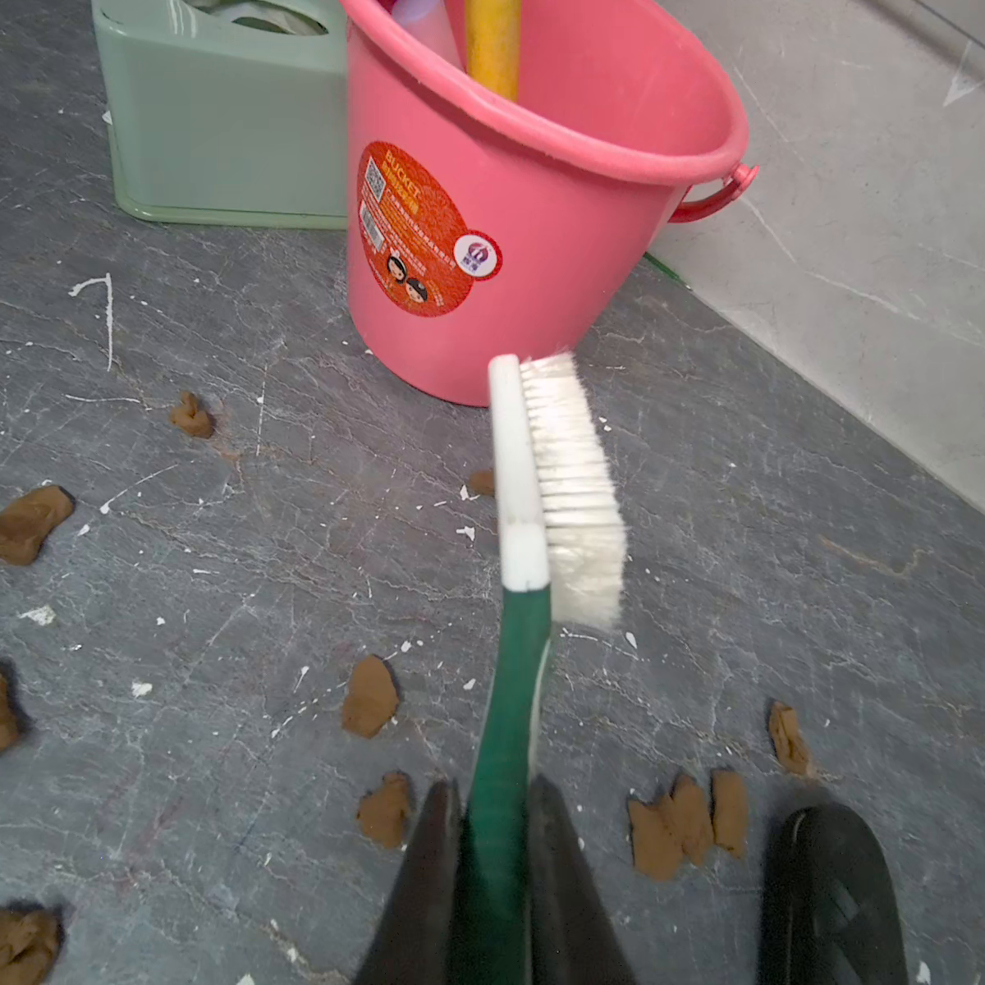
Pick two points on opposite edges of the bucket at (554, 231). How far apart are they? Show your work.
Actual size ≈ 20.5 cm
Edge pixels: (348, 204), (738, 196)
Size in the image = √((738 − 348)² + (204 − 196)²) = 390 px
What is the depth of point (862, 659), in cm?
37.3
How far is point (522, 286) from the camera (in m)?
0.27
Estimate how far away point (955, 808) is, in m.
0.34
